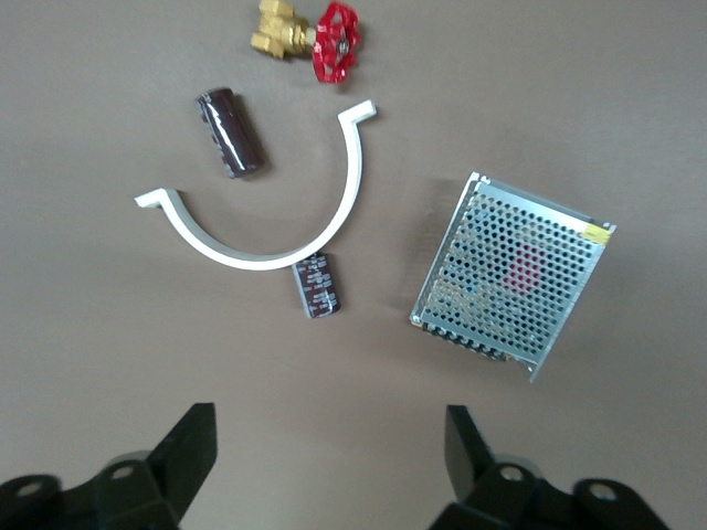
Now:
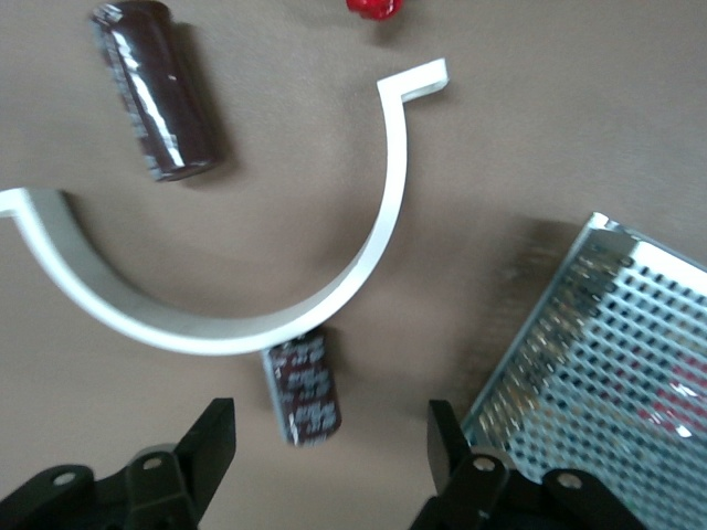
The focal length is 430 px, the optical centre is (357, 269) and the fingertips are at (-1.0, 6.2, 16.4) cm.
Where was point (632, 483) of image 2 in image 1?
[506, 328]
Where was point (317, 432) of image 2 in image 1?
[326, 308]
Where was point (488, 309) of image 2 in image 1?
[420, 235]
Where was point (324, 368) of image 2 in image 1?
[327, 272]
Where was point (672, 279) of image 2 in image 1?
[514, 206]
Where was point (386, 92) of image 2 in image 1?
[342, 120]
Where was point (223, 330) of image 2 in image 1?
[270, 258]
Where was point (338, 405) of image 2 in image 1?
[337, 295]
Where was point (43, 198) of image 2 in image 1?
[171, 193]
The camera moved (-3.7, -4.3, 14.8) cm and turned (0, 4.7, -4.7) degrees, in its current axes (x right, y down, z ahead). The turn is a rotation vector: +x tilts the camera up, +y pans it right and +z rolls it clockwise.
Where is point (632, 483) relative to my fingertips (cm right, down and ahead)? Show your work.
Same point in image 1: (506, 328)
Lens distortion: small
Without the rotation = (506, 328) rotated by (0, -4.7, 4.7) degrees = (462, 337)
Shift in x = 462 − 632 = -170 px
Pixels from centre = 462 − 357 = 105 px
Depth = (focal length × move right − pixels from centre × move ahead) / shift = (430 × (-3.7) − 105 × 14.8) / (-170) = (-1591 − 1554) / (-170) = -3145 / (-170) = 18.5 cm
Right of the camera ≈ 12.0 cm
Down from the camera ≈ 9.3 cm
Offset = (right, down, depth) − fingertips = (12.0, 9.3, 18.5) − (-1.0, 6.2, 16.4) = (13.0, 3.1, 2.1) cm
If I closed now, would that point be between the fingertips? no
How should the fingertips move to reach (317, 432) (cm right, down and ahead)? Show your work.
Same point in image 1: (326, 308)
Lens distortion: small
Without the rotation = (326, 308) rotated by (0, -4.7, 4.7) degrees = (287, 304)
Shift in y = 304 − 432 = -128 px
Pixels from centre = 304 − 269 = 35 px
Depth = (focal length × move down − pixels from centre × move ahead) / shift = (430 × (-4.3) − 35 × 14.8) / (-128) = (-1849 − 518) / (-128) = -2367 / (-128) = 18.5 cm
Right of the camera = (x − centre x) × depth / focal length = (317 − 357) × 18.5 / 430 = -1.7 cm
Down from the camera = (y − centre y) × depth / focal length = (432 − 269) × 18.5 / 430 = 7.0 cm
Offset = (right, down, depth) − fingertips = (-1.7, 7.0, 18.5) − (-1.0, 6.2, 16.4) = (-0.7, 0.8, 2.1) cm
If I closed now, would that point be between the fingertips? no
